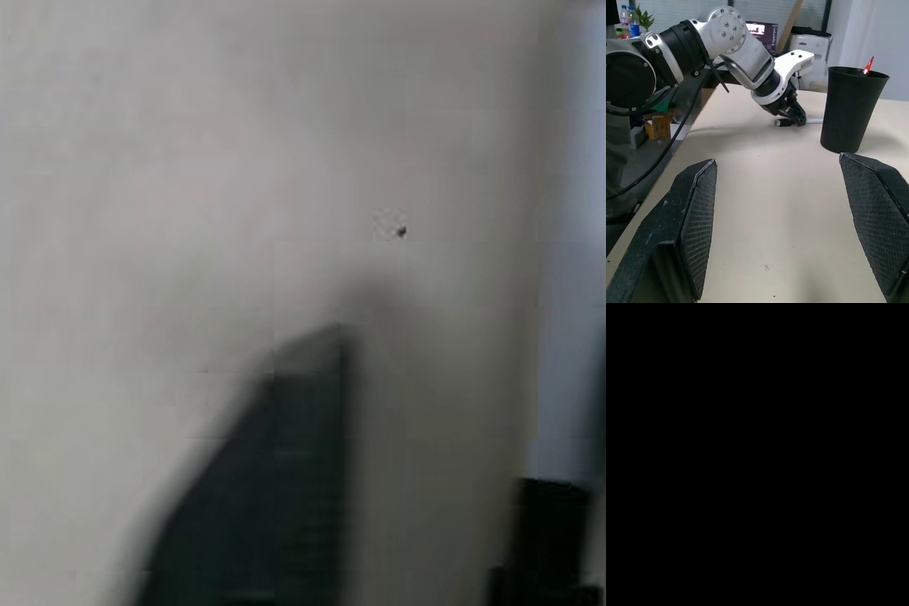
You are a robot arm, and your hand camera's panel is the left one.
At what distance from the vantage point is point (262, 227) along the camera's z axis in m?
0.114

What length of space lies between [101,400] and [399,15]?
2.70 inches

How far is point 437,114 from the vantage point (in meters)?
0.112

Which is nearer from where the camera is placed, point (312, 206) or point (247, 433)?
point (247, 433)

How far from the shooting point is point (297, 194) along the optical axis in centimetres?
11.4

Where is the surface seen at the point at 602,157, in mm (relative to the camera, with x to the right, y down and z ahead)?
(39, -19, 102)

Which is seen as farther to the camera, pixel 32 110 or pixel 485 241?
pixel 32 110

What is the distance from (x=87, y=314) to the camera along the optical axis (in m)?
0.116

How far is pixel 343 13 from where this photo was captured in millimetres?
121

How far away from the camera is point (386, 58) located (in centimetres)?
11.7

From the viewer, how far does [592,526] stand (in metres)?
0.094

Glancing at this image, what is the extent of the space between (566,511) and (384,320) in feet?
0.105

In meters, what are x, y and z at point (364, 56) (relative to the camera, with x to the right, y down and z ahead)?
(0.009, -0.036, 0.118)

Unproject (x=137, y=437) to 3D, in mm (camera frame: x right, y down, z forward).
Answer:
(-21, 17, 108)

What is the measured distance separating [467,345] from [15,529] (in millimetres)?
61

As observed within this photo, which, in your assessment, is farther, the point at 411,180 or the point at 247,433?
the point at 411,180

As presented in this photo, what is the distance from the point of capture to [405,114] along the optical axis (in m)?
0.113

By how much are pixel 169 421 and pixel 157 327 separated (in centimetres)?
1.3

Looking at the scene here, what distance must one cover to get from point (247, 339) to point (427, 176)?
1.27 inches

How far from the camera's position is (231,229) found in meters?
0.115
